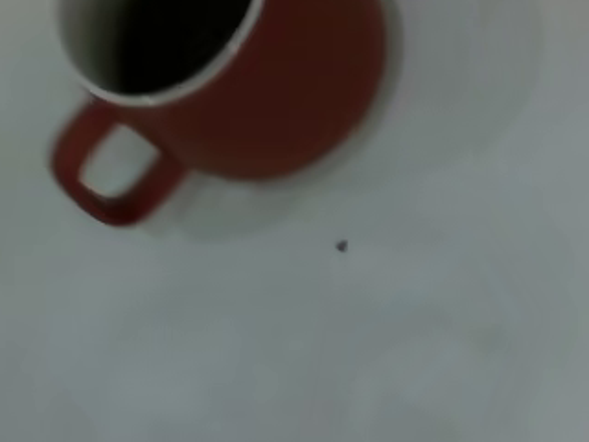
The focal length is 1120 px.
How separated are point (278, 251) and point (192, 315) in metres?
0.042

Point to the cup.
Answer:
[238,34]

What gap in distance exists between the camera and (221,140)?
375 mm

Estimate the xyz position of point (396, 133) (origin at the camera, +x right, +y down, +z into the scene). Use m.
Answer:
(0.037, -0.031, 0.411)

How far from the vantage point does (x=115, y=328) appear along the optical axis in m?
0.439

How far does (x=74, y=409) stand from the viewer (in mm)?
438

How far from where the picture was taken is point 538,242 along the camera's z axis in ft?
1.239

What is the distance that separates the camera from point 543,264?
1.230ft

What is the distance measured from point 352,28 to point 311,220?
0.071 m

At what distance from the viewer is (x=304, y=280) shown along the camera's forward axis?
41.0 centimetres

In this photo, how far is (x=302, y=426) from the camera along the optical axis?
1.296ft

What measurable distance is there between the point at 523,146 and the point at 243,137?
9.5 cm

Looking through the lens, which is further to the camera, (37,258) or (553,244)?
(37,258)

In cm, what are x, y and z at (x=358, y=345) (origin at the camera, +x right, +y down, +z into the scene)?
(2.2, 4.4, 39.5)

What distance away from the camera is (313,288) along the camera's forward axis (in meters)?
0.408

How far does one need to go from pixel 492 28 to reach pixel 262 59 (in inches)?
3.84

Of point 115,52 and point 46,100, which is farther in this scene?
point 46,100

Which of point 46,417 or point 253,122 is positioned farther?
point 46,417
